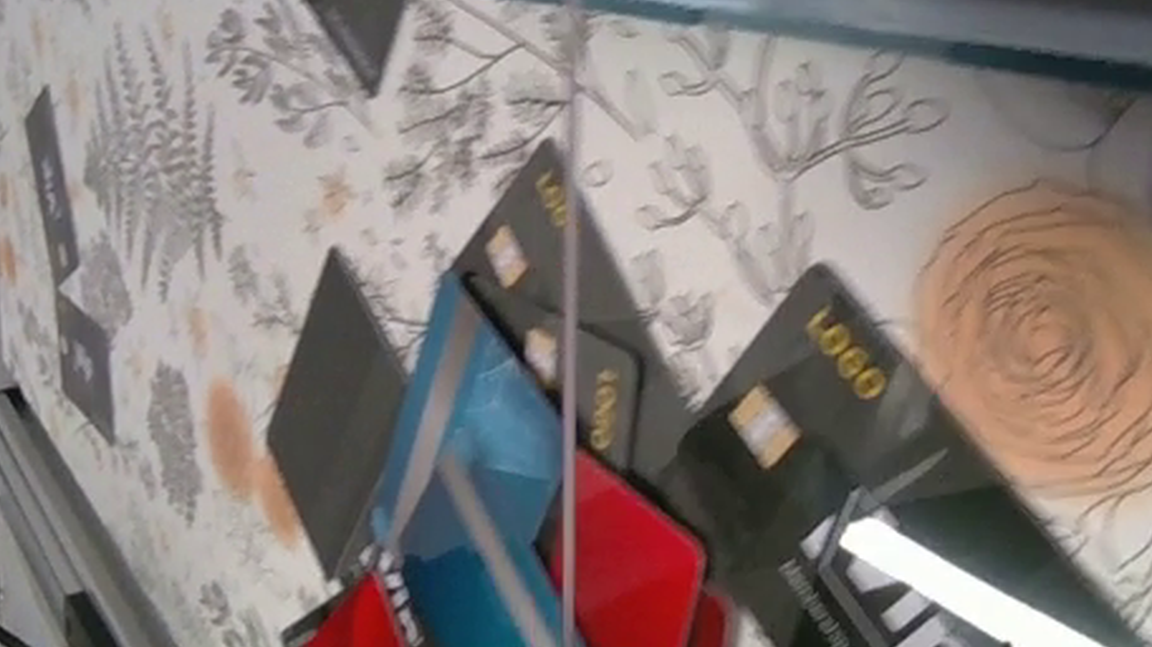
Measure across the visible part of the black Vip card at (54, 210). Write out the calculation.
Physical size ≈ 8.4 cm
Opposite edges: (35, 104), (66, 275)
Size in pixels = √((66 - 35)² + (275 - 104)²) = 174 px
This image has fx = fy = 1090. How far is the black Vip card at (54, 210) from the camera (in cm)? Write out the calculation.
Depth = focal length × physical size / size in pixels = 1090 × 8.4 / 174 = 52.6 cm
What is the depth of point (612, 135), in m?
0.193
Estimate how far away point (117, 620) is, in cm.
50.6
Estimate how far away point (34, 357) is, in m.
0.585
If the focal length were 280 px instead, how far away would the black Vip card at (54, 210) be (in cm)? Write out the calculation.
Depth = focal length × physical size / size in pixels = 280 × 8.4 / 174 = 13.5 cm
